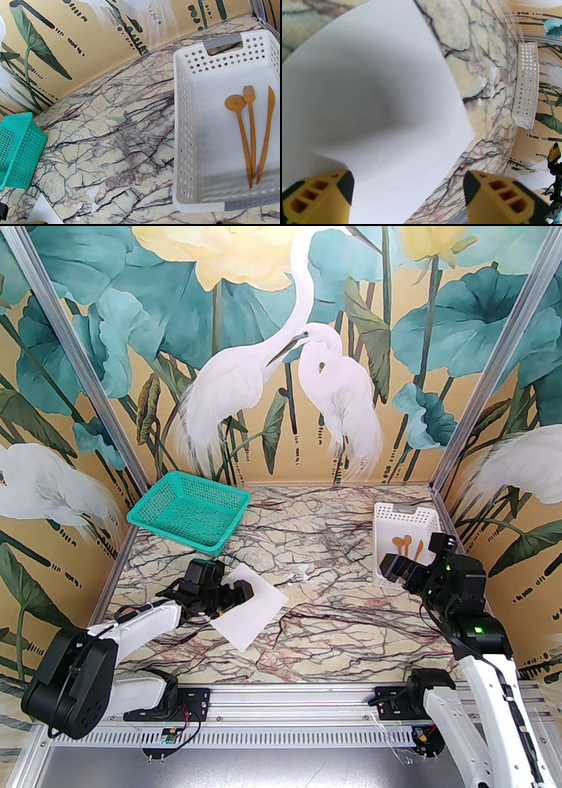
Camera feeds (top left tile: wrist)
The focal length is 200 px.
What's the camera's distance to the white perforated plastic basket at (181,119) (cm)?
29.1 centimetres or so.
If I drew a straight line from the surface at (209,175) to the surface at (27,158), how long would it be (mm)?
Just about 505 millimetres.
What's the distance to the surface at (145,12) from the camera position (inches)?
19.4 inches from the camera.
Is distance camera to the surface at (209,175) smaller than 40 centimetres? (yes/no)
yes
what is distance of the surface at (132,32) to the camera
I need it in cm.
I'd estimate 54.1 centimetres.
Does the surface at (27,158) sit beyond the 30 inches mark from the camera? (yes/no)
no
